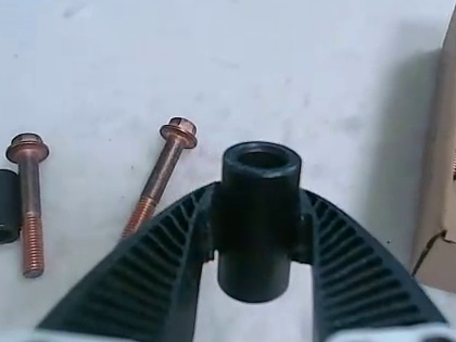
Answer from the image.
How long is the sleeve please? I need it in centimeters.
~4.2 cm
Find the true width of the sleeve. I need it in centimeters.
~2.1 cm
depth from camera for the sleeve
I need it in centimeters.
~11.5 cm
